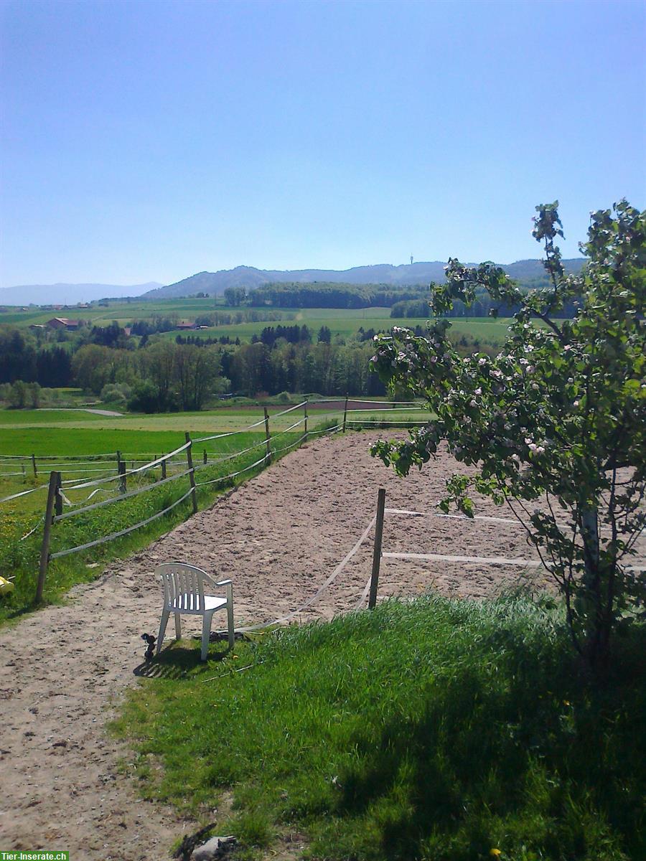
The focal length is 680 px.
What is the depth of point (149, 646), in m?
5.930
